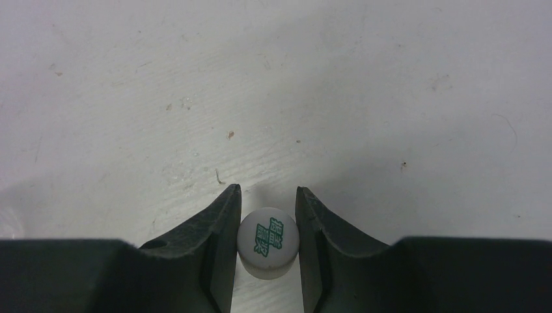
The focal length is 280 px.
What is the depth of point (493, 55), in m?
0.167
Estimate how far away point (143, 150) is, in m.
0.186
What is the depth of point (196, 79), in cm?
18.6
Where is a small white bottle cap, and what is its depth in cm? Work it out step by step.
Pixel: (267, 231)
Endpoints: (268, 207), (268, 279)
Span in pixels = 279 - 207 = 72 px
Physical span ≈ 3.1 cm
Distance from the camera = focal length · physical span / span in pixels = 280 · 3.1 / 72 = 12.1 cm
